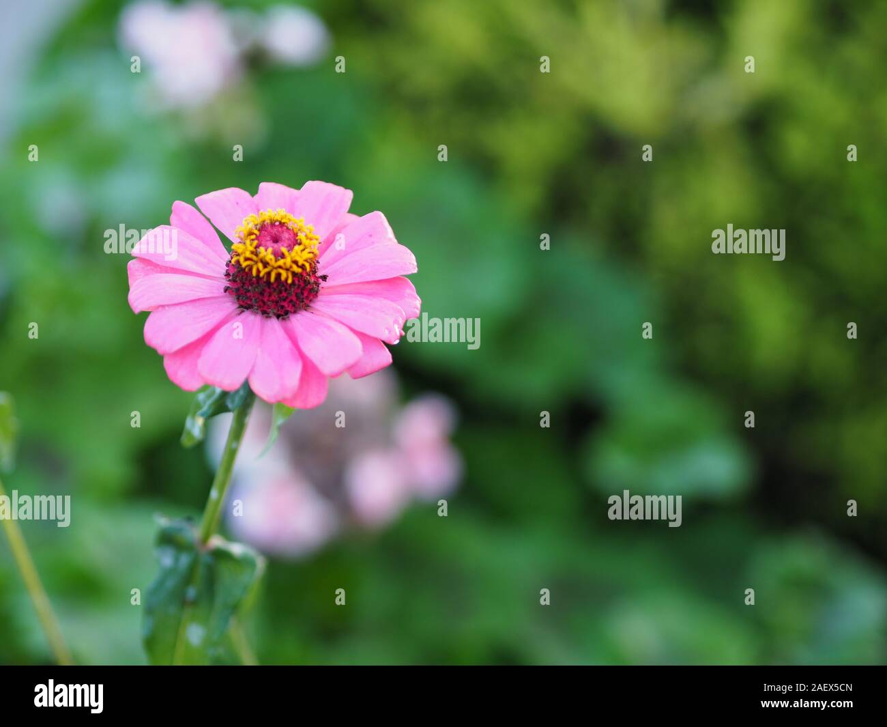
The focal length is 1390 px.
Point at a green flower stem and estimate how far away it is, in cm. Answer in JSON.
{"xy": [225, 469], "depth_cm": 28.0}
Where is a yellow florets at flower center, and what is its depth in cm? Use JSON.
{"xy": [275, 246], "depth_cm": 29.6}
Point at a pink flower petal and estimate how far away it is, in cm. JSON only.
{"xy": [171, 290], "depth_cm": 28.6}
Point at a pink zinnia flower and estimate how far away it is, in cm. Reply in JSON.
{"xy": [272, 290], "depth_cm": 29.5}
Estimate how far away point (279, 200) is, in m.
0.307
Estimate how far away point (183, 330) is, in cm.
27.9
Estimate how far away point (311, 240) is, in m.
0.300
